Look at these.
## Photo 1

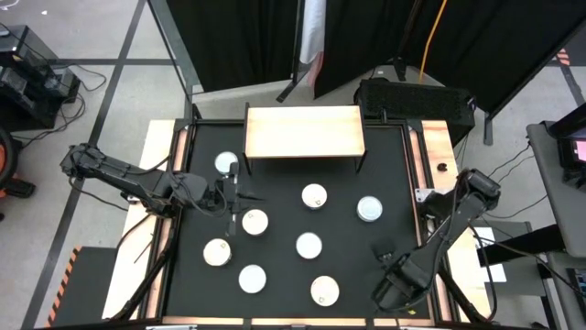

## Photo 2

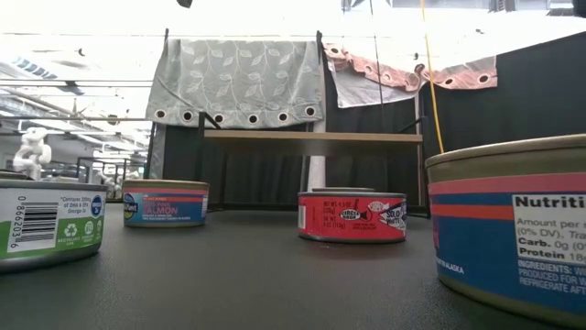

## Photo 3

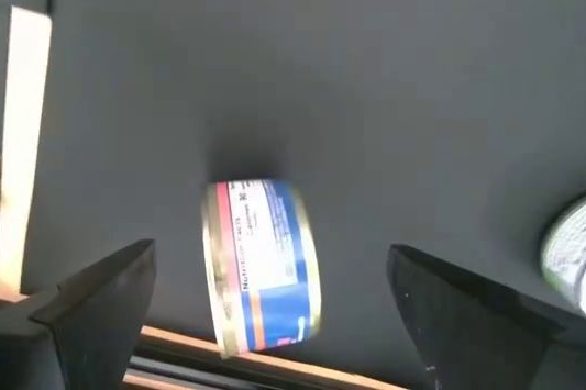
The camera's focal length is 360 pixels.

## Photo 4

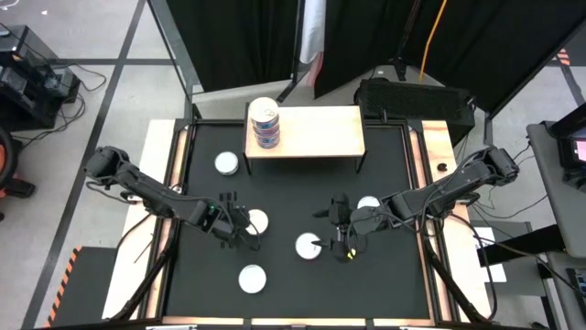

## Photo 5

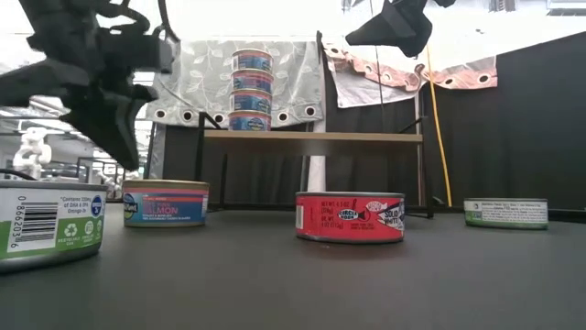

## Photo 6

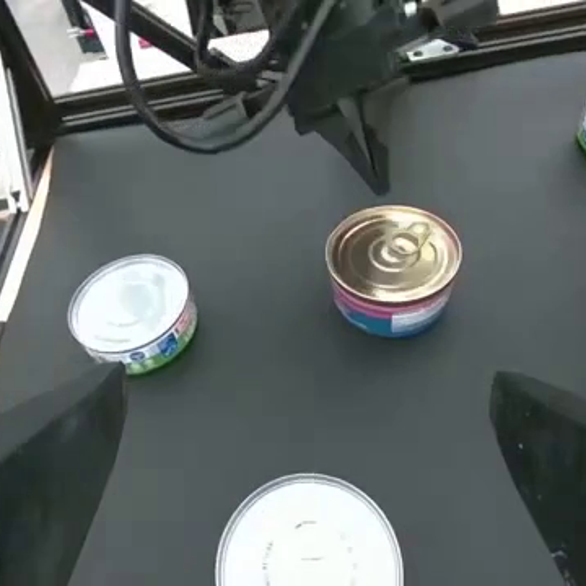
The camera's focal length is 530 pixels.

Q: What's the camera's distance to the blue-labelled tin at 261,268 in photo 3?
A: 5.5 in.
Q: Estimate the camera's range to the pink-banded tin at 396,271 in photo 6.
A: 13.1 in.
